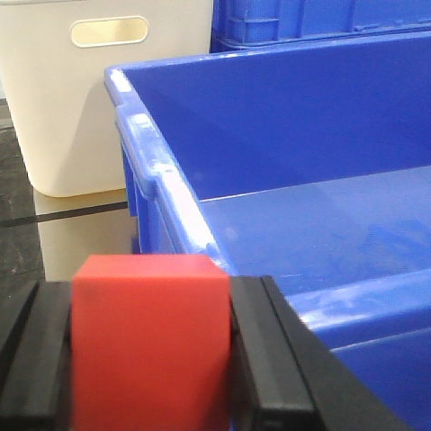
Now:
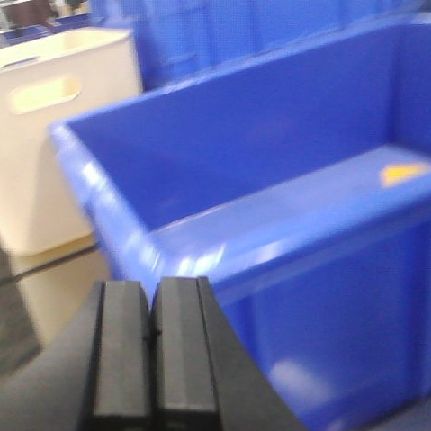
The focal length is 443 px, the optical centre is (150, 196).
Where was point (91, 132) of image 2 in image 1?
[147, 85]
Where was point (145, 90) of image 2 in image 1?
[213, 49]
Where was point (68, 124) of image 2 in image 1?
[125, 71]
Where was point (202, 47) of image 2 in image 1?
[287, 13]
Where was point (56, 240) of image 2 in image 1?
[84, 189]
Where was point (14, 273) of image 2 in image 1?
[37, 212]
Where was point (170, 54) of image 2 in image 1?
[250, 13]
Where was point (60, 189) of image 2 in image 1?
[100, 137]
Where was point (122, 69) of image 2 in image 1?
[196, 20]
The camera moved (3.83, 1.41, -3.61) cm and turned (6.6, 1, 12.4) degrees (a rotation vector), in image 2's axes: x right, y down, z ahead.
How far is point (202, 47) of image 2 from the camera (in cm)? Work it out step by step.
In image 1: (287, 13)
Lens distortion: small
Corrected for the turn = (287, 13) rotated by (-6.6, -1, -12.4) degrees = (238, 48)
Disparity in x = 238 − 202 = 36 px
Pixels from centre = 238 − 150 = 88 px
Depth = (focal length × move right − pixels from centre × move ahead) ÷ disparity = (443 × 3.83 − 88 × (-3.61)) ÷ 36 = (1696.69 − (-317.68)) ÷ 36 = 2014.37 ÷ 36 = 56.0 cm
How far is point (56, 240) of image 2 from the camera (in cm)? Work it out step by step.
In image 1: (84, 189)
Lens distortion: small
Corrected for the turn = (84, 189) rotated by (-6.6, -1, -12.4) degrees = (81, 255)
Disparity in x = 81 − 56 = 25 px
Pixels from centre = 81 − 150 = -69 px
Depth = (focal length × move right − pixels from centre × move ahead) ÷ disparity = (443 × 3.83 − (-69) × (-3.61)) ÷ 25 = (1696.69 − 249.09) ÷ 25 = 1447.6 ÷ 25 = 57.9 cm
